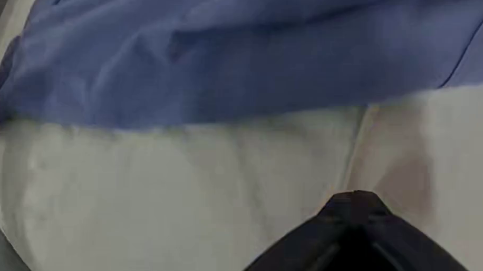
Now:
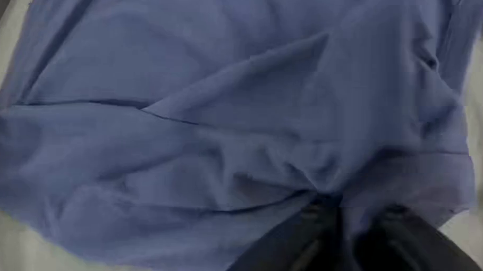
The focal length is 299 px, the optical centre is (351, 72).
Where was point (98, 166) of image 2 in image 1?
[142, 39]
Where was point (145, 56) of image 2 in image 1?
out of view
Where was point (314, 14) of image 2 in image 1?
out of view
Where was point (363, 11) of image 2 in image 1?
out of view
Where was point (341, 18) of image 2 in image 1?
out of view
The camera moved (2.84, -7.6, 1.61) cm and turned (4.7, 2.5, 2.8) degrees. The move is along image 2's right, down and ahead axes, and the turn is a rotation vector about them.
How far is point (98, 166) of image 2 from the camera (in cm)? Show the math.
Same point in image 1: (142, 39)
Lens distortion: too large to triangulate
Depth by eye: about 17.4 cm
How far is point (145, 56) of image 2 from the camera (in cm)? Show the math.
Same point in image 1: out of view, so can't triangulate
Depth by eye: about 20.7 cm
